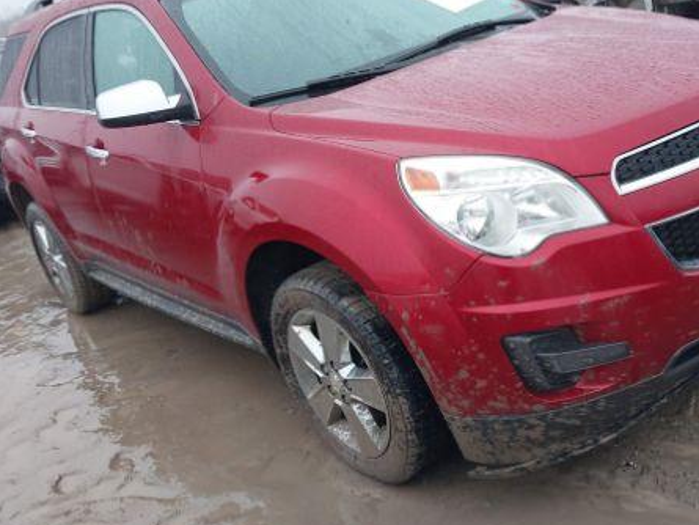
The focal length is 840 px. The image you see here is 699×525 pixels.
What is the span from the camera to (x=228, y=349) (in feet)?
13.3

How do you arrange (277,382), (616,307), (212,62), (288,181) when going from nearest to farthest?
(616,307) → (288,181) → (212,62) → (277,382)

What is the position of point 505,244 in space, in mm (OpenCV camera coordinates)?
(379, -44, 2041)

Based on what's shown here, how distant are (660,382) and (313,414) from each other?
124cm

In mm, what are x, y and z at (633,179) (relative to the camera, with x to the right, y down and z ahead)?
(707, -205, 2060)

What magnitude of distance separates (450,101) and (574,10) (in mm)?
1280

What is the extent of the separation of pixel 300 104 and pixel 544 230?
3.21 ft

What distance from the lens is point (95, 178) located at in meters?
3.69

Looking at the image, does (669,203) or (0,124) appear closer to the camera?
(669,203)

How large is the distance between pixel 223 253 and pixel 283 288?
32cm

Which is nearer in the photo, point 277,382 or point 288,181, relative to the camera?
point 288,181

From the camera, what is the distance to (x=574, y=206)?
6.69 ft

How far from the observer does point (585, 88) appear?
2.29 meters

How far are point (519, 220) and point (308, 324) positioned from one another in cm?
87

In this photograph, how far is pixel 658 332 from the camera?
6.79 ft

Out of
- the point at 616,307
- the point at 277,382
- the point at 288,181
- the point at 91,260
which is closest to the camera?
the point at 616,307

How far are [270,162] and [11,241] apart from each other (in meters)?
5.62

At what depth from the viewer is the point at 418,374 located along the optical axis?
2.36m

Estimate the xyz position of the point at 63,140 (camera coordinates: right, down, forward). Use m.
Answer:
(-1.31, -0.56, 3.97)

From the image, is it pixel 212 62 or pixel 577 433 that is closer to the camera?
pixel 577 433

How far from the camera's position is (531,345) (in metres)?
2.06

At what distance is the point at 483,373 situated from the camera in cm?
213

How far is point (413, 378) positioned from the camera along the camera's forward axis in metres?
2.35
